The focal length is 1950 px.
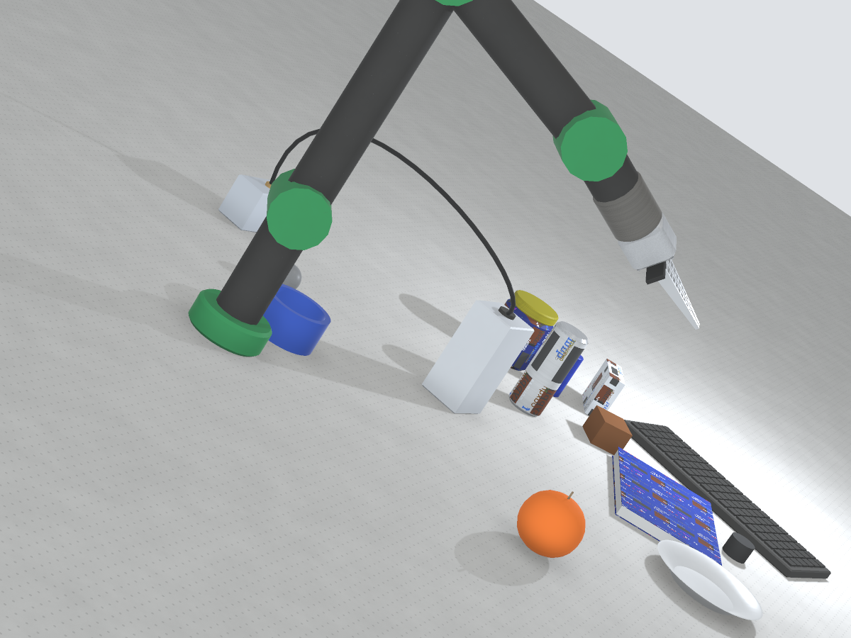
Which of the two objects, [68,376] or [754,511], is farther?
[754,511]

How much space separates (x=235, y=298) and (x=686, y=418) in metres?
1.138

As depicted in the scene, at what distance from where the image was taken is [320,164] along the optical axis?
7.404 feet

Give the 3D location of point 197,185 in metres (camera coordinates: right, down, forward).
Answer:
(-0.330, -0.194, 2.828)

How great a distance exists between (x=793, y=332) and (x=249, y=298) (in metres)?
2.335

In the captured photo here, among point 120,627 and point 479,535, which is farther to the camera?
point 479,535

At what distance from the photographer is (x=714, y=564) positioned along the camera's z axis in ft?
8.442

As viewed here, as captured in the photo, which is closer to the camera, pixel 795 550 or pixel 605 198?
pixel 605 198

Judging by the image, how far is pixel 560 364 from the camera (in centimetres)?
272.1

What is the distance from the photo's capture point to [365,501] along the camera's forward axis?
7.030 ft

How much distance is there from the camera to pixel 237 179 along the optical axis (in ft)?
9.054

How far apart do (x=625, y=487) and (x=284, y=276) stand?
2.036ft

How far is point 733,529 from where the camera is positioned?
2818 millimetres

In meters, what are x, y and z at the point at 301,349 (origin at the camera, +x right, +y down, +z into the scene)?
(-0.155, 0.038, 2.433)

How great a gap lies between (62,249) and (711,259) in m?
2.590

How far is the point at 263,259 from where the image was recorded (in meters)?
2.292

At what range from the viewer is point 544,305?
2922 mm
